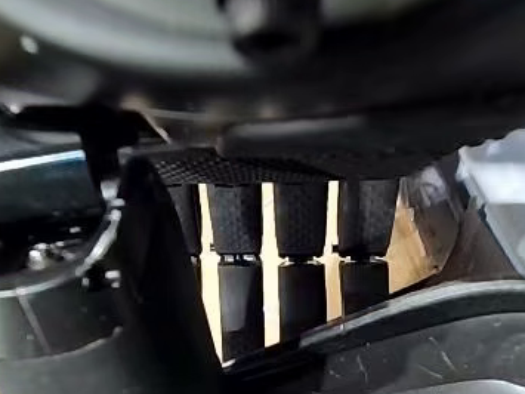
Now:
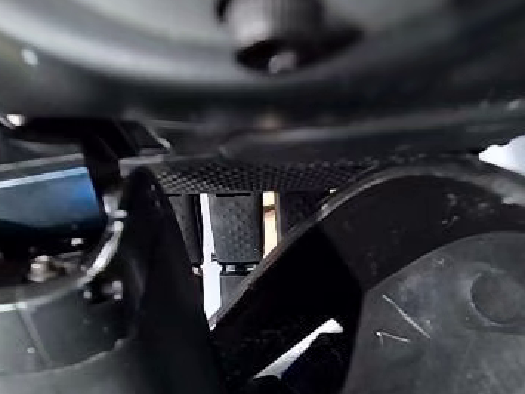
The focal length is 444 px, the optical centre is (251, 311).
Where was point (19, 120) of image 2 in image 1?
moved
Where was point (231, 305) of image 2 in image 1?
moved
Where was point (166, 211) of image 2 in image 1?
on the gripper
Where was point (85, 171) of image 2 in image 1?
moved
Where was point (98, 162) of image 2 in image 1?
on the gripper
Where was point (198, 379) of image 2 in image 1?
on the gripper
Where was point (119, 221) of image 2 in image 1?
moved
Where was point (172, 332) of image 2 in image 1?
on the gripper
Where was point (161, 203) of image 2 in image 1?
on the gripper
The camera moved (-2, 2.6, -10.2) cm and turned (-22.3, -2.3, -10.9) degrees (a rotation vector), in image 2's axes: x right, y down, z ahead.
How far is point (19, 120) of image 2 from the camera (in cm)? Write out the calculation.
Match in image 1: it moved, so can't triangulate
Estimated depth ≈ 5.3 cm
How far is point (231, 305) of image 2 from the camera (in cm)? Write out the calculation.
Match in image 1: it moved, so can't triangulate
Estimated depth ≈ 8.2 cm
